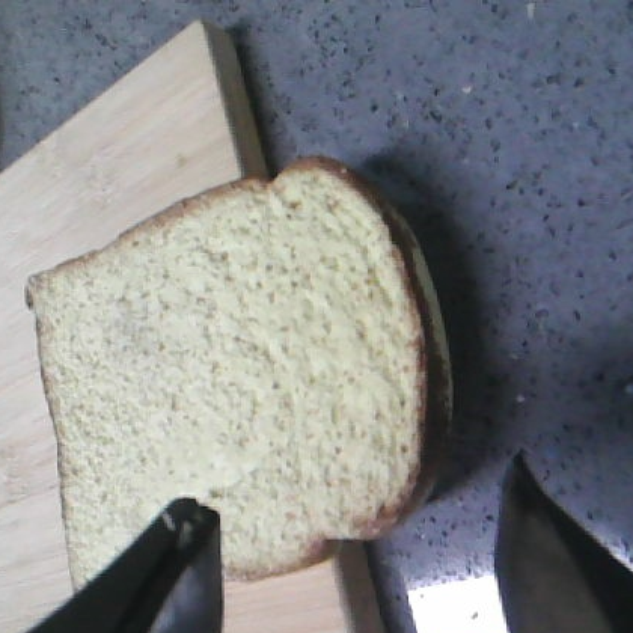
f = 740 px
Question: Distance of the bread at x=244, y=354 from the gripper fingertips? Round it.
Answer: 10 cm

